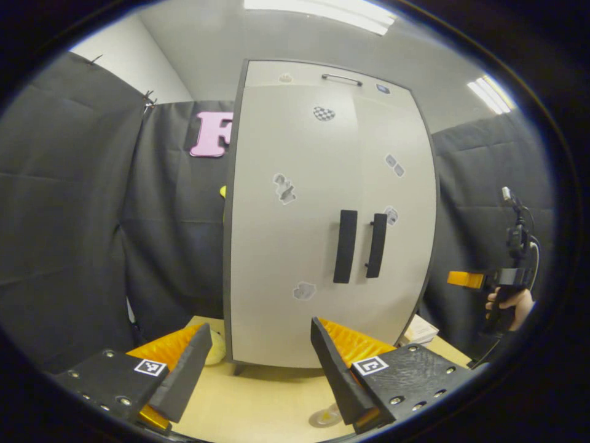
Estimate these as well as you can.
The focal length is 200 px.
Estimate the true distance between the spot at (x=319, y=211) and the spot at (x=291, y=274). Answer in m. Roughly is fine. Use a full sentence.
The Euclidean distance from the spot at (x=319, y=211) to the spot at (x=291, y=274) measures 0.16 m.
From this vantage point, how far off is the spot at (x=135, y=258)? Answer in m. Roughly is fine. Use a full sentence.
The distance from the camera to the spot at (x=135, y=258) is 0.72 m.
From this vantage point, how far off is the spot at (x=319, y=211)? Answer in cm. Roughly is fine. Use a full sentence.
The spot at (x=319, y=211) sits 39 cm from the camera.
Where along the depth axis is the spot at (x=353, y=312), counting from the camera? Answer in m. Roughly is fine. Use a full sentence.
Seen from the camera, the spot at (x=353, y=312) lies at a depth of 0.41 m.
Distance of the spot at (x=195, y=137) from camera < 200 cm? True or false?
true
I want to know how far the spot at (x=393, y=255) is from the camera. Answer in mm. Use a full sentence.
The distance from the camera to the spot at (x=393, y=255) is 410 mm.
